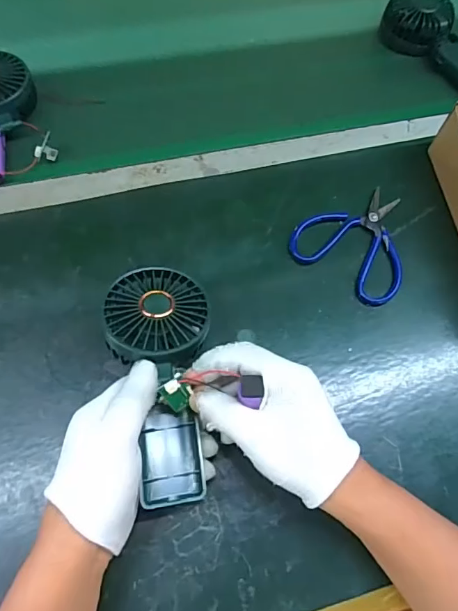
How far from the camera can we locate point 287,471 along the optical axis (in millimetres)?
305

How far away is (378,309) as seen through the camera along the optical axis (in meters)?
0.419

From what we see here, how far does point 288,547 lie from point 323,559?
0.028 meters

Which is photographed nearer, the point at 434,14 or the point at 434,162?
the point at 434,162

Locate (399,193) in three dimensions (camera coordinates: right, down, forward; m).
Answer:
(0.179, -0.118, 0.460)

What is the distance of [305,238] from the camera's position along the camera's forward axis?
44.1 centimetres

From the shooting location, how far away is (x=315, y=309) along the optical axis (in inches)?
16.51

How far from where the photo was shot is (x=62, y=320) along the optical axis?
416mm

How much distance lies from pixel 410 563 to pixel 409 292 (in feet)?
0.742

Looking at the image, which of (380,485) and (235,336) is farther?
(235,336)

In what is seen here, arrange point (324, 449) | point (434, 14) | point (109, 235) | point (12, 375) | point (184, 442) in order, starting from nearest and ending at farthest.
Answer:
1. point (324, 449)
2. point (184, 442)
3. point (12, 375)
4. point (109, 235)
5. point (434, 14)

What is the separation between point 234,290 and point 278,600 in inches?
9.71

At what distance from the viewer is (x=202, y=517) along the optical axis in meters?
0.360

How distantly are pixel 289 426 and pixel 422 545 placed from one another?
114 millimetres

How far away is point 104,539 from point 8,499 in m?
0.115

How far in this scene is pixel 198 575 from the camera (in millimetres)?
348

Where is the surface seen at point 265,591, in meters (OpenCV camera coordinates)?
(0.027, 0.210, 0.343)

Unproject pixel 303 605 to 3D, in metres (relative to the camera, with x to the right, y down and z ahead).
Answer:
(0.055, 0.219, 0.342)

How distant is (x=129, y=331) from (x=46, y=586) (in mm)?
166

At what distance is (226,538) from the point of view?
0.355m

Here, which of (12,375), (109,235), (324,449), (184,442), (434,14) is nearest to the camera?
(324,449)

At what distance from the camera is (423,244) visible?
44.0 centimetres

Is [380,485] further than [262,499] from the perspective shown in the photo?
No
